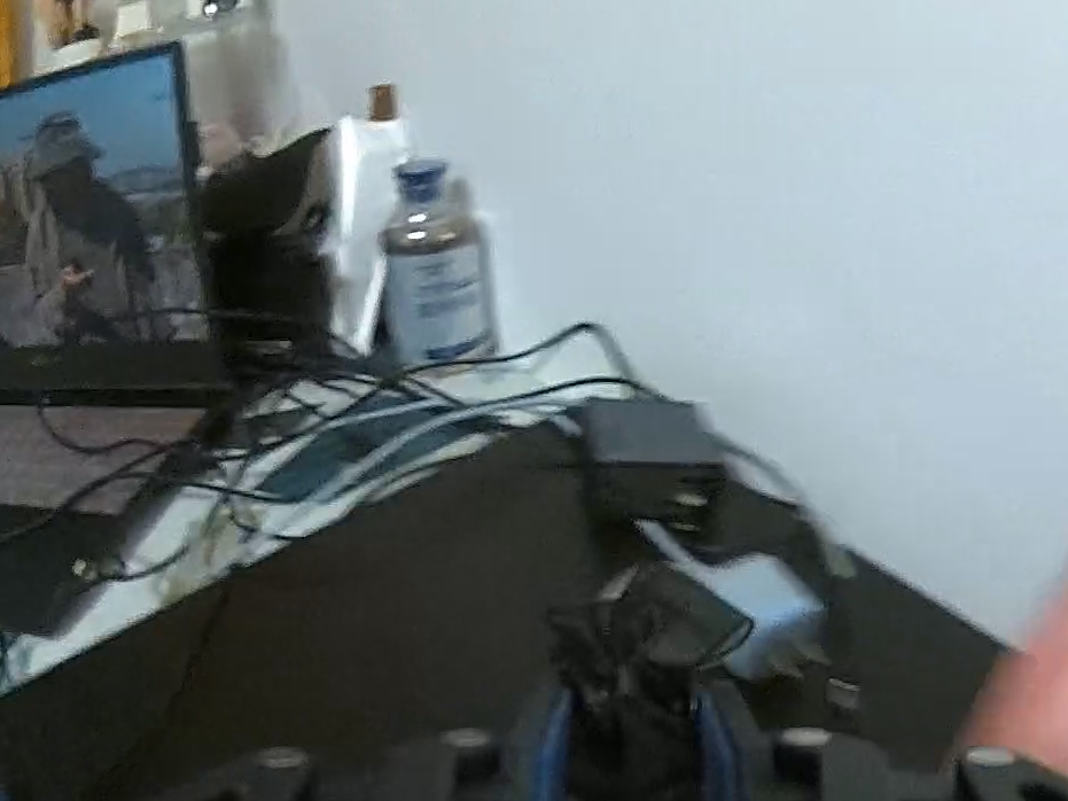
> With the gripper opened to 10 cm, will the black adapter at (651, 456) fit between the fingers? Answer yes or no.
yes
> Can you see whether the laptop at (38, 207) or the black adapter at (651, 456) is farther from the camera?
laptop
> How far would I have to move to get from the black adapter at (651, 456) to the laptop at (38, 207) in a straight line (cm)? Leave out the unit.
48.5
